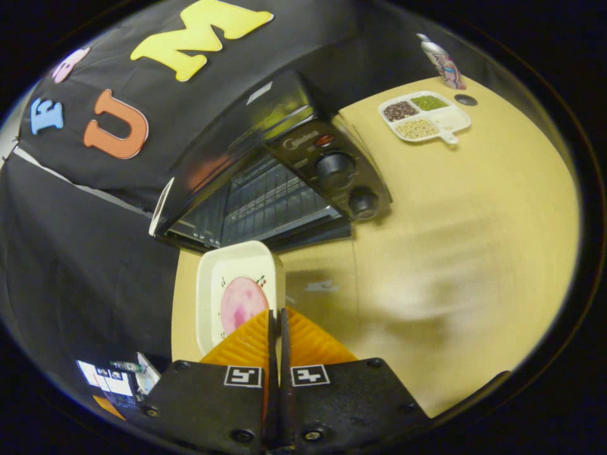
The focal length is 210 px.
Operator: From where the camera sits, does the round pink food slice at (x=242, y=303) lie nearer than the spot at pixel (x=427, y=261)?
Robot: Yes.
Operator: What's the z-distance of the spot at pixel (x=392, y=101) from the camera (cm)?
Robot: 34.5 centimetres.
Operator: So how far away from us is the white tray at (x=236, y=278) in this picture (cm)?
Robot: 18.8 centimetres.
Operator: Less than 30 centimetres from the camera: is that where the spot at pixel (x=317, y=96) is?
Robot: Yes.
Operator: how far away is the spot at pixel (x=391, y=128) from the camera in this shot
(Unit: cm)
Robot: 34.4 centimetres.
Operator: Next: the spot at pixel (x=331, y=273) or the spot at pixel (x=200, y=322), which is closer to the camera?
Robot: The spot at pixel (x=200, y=322).
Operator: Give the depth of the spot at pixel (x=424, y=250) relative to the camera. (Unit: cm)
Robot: 23.7 centimetres.
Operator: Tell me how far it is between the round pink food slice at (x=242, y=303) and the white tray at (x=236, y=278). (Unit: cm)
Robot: 3.0 centimetres.
